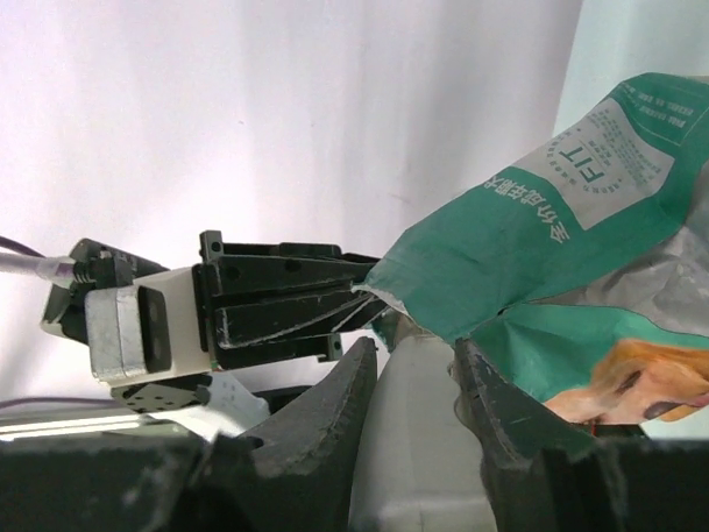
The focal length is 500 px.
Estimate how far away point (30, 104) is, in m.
0.626
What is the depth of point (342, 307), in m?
0.297
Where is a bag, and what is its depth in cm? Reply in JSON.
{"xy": [666, 268], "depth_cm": 21.4}
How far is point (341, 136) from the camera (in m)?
0.735
